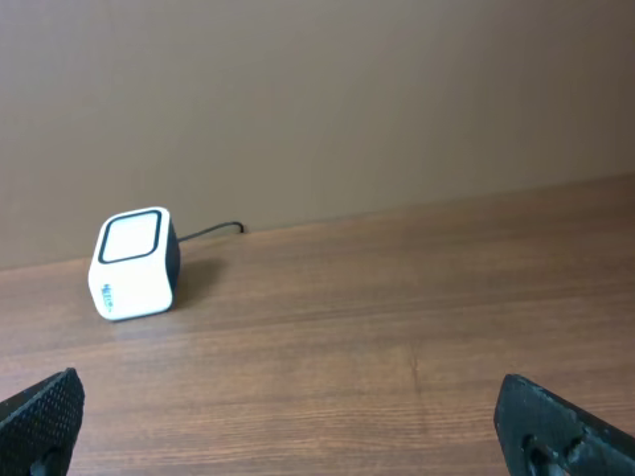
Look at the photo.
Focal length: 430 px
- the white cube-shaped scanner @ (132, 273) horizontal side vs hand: left
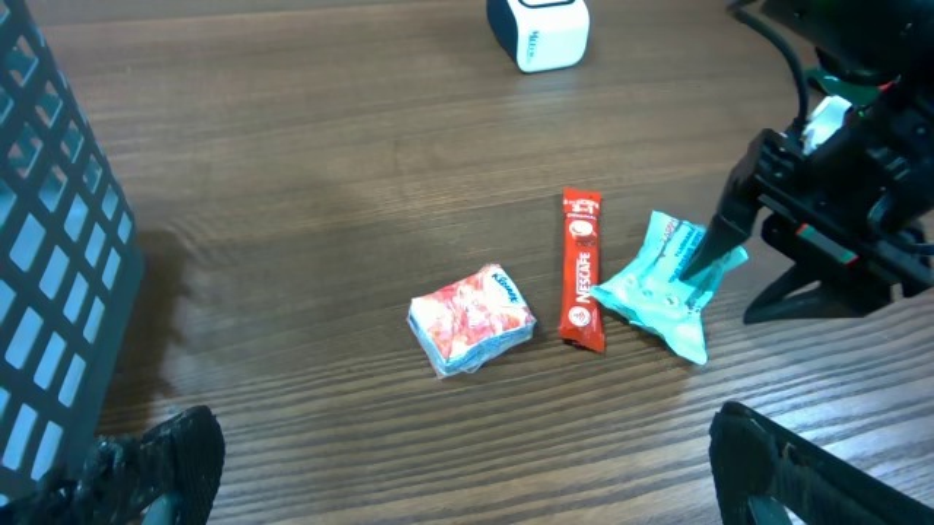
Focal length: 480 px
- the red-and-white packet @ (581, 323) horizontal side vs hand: right
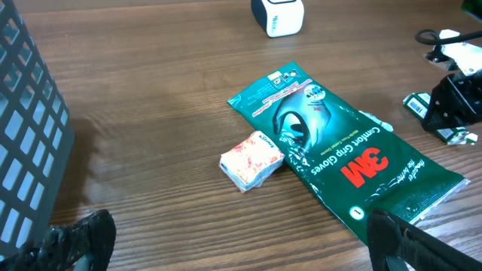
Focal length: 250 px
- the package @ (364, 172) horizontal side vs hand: right
